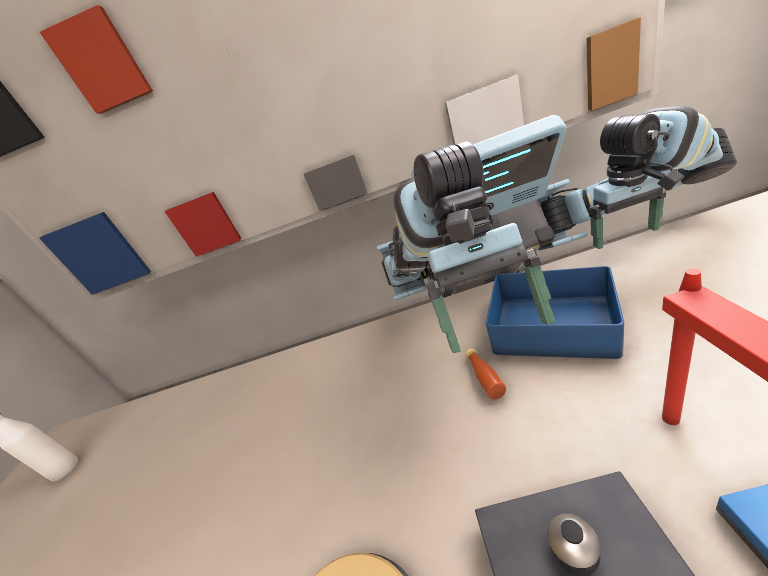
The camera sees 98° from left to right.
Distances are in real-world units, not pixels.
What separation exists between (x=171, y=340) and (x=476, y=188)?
94.41 inches

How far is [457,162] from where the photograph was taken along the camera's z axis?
0.398 m

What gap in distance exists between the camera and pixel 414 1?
1.138 metres

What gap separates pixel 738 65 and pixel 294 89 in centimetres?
218.3

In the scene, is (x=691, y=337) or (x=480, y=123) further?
(x=480, y=123)

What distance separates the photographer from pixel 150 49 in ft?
3.758

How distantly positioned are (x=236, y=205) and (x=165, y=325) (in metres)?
1.216

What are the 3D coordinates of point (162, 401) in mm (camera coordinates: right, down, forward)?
(-619, 317, 934)

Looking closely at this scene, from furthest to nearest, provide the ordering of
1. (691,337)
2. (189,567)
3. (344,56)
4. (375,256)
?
(375,256), (344,56), (189,567), (691,337)

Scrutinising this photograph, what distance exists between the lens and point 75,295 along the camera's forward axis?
1998 millimetres

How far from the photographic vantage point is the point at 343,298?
215.4 centimetres

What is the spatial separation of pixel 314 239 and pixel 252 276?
45.5cm

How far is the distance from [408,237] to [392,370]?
1.147 ft

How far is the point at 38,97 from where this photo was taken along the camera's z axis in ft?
3.892

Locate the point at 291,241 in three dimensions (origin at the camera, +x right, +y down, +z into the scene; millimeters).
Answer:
(-537, -270, 1939)

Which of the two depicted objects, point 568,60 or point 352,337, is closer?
point 352,337

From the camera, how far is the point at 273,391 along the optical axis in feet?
2.662

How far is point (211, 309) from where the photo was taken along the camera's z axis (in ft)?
6.946

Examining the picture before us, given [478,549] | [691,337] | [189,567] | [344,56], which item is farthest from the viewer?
[344,56]

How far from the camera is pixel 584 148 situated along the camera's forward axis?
181.1 cm

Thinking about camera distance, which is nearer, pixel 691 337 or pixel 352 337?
pixel 691 337

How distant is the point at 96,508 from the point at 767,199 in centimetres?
165.0

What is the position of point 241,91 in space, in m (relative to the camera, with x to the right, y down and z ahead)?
(-0.523, -0.721, 1.225)
